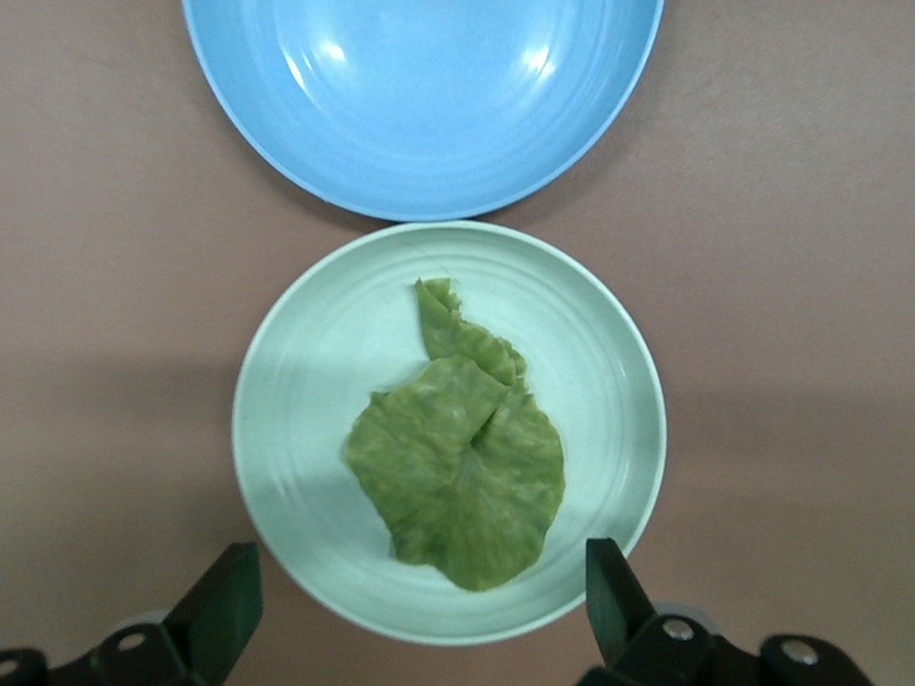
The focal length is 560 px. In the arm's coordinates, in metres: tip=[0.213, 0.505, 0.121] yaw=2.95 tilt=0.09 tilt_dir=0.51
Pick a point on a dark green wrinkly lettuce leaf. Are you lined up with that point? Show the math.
Dark green wrinkly lettuce leaf: pixel (461, 458)
Going straight down, the gripper lands at: (449, 441)
Error right in the image ≈ 0.005 m
Error up in the image ≈ -0.009 m
Image right, in the arm's axes = (cos(yaw), sin(yaw)) = (cos(2.95), sin(2.95)) = (-0.982, 0.190)
Image up, in the arm's axes = (-sin(yaw), cos(yaw)) = (-0.190, -0.982)
Move = error right · image right + error up · image up = 0.005 · (-0.982, 0.190) + (-0.009) · (-0.190, -0.982) = (-0.003, 0.010) m
New position = tip + move = (0.213, 0.505) + (-0.003, 0.010) = (0.210, 0.515) m
Distance to move = √((-0.003)² + 0.010²) = 0.010 m
Lined up (within 0.02 m)? 0.010 < 0.02, so yes
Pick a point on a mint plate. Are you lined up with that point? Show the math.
Mint plate: pixel (286, 415)
Going straight down, the gripper lands at: (449, 441)
Error right in the image ≈ -0.078 m
Error up in the image ≈ 0.009 m
Image right, in the arm's axes = (cos(yaw), sin(yaw)) = (cos(2.95), sin(2.95)) = (-0.982, 0.190)
Image up, in the arm's axes = (-sin(yaw), cos(yaw)) = (-0.190, -0.982)
Move = error right · image right + error up · image up = -0.078 · (-0.982, 0.190) + 0.009 · (-0.190, -0.982) = (0.075, -0.024) m
New position = tip + move = (0.213, 0.505) + (0.075, -0.024) = (0.288, 0.481) m
Distance to move = √(0.075² + (-0.024)²) = 0.079 m
Lined up (within 0.02 m)? 0.079 ≥ 0.02, so no
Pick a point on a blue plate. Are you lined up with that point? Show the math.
Blue plate: pixel (429, 100)
Going straight down, the gripper lands at: (449, 441)
Error right in the image ≈ -0.008 m
Error up in the image ≈ 0.152 m
Image right, in the arm's axes = (cos(yaw), sin(yaw)) = (cos(2.95), sin(2.95)) = (-0.982, 0.190)
Image up, in the arm's axes = (-sin(yaw), cos(yaw)) = (-0.190, -0.982)
Move = error right · image right + error up · image up = -0.008 · (-0.982, 0.190) + 0.152 · (-0.190, -0.982) = (-0.021, -0.151) m
New position = tip + move = (0.213, 0.505) + (-0.021, -0.151) = (0.192, 0.354) m
Distance to move = √((-0.021)² + (-0.151)²) = 0.152 m
Lined up (within 0.02 m)? 0.152 ≥ 0.02, so no
